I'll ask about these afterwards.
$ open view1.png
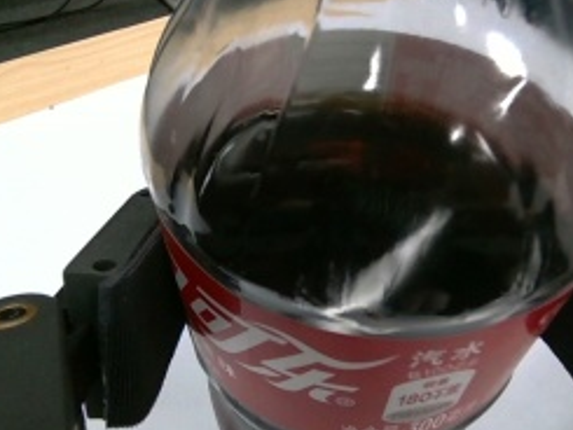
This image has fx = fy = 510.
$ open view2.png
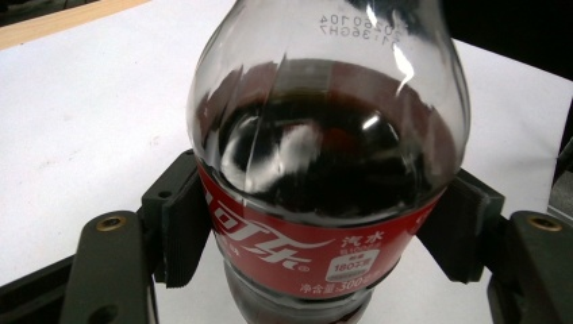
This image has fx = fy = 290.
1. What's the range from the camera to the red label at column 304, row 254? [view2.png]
about 6.8 centimeters
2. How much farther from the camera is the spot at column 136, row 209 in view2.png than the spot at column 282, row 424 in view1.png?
11.9 centimeters
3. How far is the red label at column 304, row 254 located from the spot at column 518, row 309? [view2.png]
about 4.8 centimeters
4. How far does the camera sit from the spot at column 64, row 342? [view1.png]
about 6.8 centimeters
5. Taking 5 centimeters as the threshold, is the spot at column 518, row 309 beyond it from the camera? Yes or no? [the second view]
yes
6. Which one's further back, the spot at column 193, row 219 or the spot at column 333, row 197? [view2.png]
the spot at column 193, row 219
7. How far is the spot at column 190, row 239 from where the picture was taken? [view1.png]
about 7.0 centimeters
